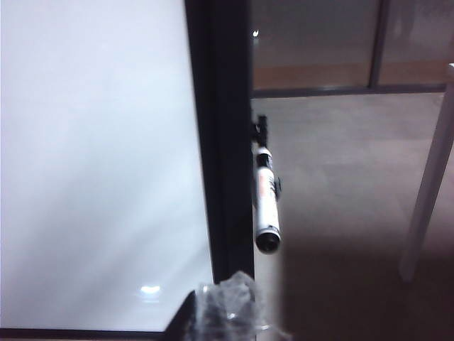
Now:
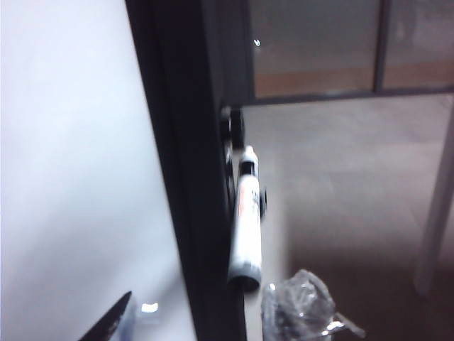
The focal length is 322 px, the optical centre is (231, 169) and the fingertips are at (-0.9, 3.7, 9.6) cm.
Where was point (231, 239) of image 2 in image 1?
[253, 213]
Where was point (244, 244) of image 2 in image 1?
[266, 214]
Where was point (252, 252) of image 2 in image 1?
[272, 221]
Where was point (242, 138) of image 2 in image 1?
[265, 138]
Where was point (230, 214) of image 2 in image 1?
[253, 195]
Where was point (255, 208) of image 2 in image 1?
[272, 192]
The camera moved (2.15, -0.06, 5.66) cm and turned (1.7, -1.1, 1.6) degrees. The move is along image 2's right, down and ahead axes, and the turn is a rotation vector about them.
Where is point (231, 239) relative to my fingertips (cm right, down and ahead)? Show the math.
Same point in image 1: (253, 213)
Lens distortion: small
With the camera's turn undone = (253, 213) rotated by (-1.7, 1.1, -1.6) degrees = (261, 222)
Disparity in x = 261 - 231 = 30 px
Pixels from centre = 261 - 231 = 30 px
Depth = (focal length * move right - pixels from centre * move ahead) / disparity = (322 * 2.15 - 30 * 5.66) / 30 = (692.3 - 169.8) / 30 = 522.5 / 30 = 17.4 cm
Right of the camera = (x - centre x) * depth / focal length = (231 - 231) * 17.4 / 322 = 0.0 cm
Down from the camera = (y - centre y) * depth / focal length = (239 - 169) * 17.4 / 322 = 3.8 cm
From the fingertips = (right, down, depth) - fingertips = (0.0, 3.8, 17.4) - (-0.9, 3.7, 9.6) = (0.9, 0.1, 7.8) cm
Between the fingers? no
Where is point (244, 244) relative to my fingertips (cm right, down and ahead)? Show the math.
Same point in image 1: (266, 214)
Lens distortion: small
With the camera's turn undone = (266, 214) rotated by (-1.7, 1.1, -1.6) degrees = (274, 223)
Disparity in x = 274 - 244 = 30 px
Pixels from centre = 274 - 231 = 43 px
Depth = (focal length * move right - pixels from centre * move ahead) / disparity = (322 * 2.15 - 43 * 5.66) / 30 = (692.3 - 243.38) / 30 = 448.92 / 30 = 15.0 cm
Right of the camera = (x - centre x) * depth / focal length = (244 - 231) * 15.0 / 322 = 0.6 cm
Down from the camera = (y - centre y) * depth / focal length = (244 - 169) * 15.0 / 322 = 3.5 cm
From the fingertips = (right, down, depth) - fingertips = (0.6, 3.5, 15.0) - (-0.9, 3.7, 9.6) = (1.5, -0.2, 5.4) cm
Between the fingers? no
